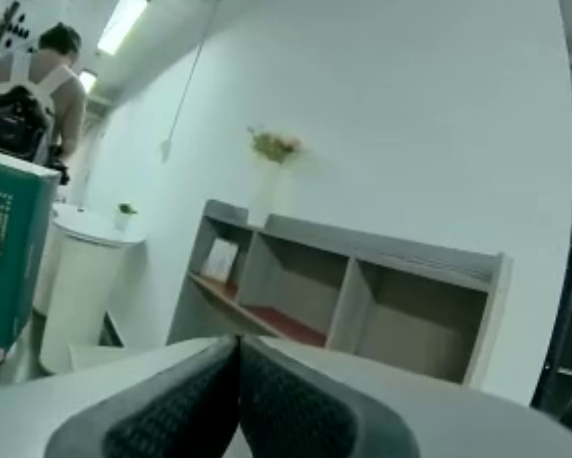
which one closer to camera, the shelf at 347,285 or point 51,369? the shelf at 347,285
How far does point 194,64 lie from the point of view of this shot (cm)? 185.3cm
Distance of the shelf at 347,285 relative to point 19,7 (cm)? 712.6cm
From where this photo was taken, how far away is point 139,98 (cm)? 276.9cm
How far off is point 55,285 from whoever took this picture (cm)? 122.8cm
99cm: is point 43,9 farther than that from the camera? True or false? true
